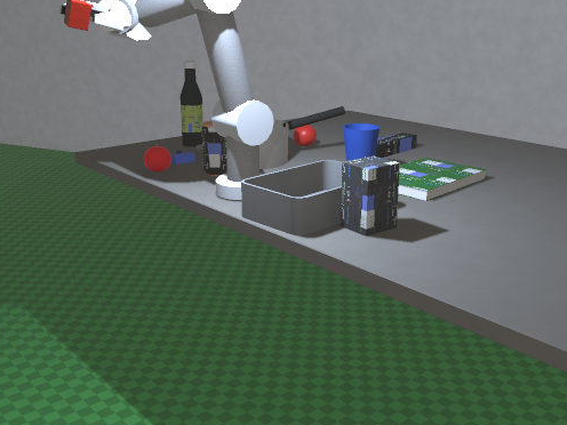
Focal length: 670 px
How much distance separates the camera from the point at (190, 80)? Round it. Use a full sentence.
From where the picture was taken, the point at (190, 80) is about 1.8m away.
Checking: how far is the box at (369, 194) from my camera right now? Round it. Use a full sentence.
The picture puts the box at (369, 194) at a depth of 1.2m.
Estimate depth: the bottle at (191, 107). Round it. Use a full sentence.
In camera coordinates, the bottle at (191, 107) has a depth of 1.8m.
I'd like to know the distance between the cup at (360, 139) and the bottle at (191, 107). Round it. Use a full sentence.
Taking depth into account, the cup at (360, 139) and the bottle at (191, 107) are 0.5m apart.
